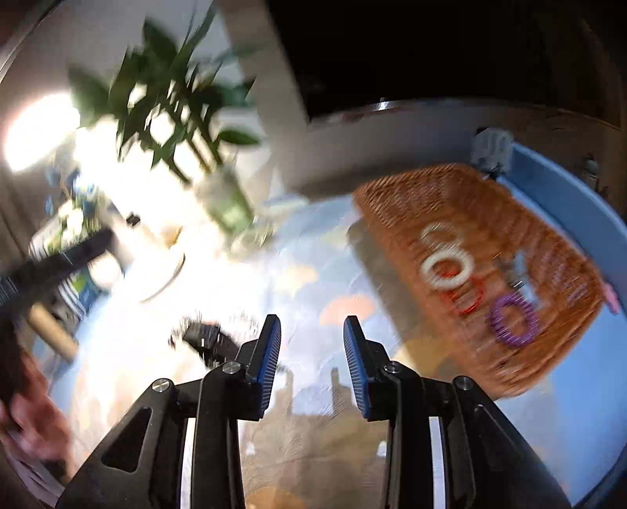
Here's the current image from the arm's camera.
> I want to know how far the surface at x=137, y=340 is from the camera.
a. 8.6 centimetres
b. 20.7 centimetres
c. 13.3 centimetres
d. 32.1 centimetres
d.
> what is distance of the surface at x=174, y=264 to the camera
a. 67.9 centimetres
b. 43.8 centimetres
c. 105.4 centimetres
b.
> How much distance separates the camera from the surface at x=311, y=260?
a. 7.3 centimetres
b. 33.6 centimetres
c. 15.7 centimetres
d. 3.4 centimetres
b.
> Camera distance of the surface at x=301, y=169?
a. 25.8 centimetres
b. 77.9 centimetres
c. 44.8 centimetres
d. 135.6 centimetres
c.
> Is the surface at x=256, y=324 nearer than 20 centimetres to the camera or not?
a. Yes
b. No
b.
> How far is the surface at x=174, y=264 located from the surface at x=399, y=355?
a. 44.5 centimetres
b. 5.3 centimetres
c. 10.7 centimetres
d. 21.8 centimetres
a.
